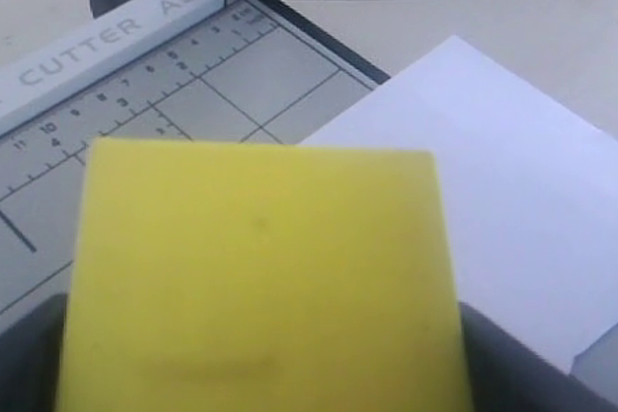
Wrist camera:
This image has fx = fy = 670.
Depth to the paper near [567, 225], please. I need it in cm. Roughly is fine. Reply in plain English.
In this image, the depth of the paper near [567, 225] is roughly 20 cm.
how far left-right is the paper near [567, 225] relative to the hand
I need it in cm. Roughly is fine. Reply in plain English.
To line the gripper up with the paper near [567, 225], it needs to move 9 cm to the right.
